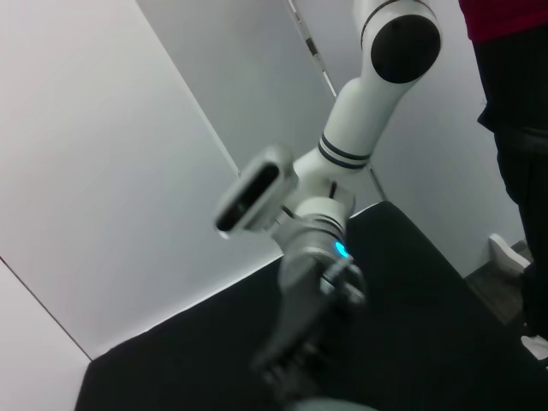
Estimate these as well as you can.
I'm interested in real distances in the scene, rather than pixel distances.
what is distance between point (151, 181) and point (479, 274)
No need to be exact. ~1.3 meters
Which object lies further away from the lens, point (386, 392) or point (479, 274)? point (479, 274)
Depth to point (281, 132), please. No need to be exact. ~1.4 meters
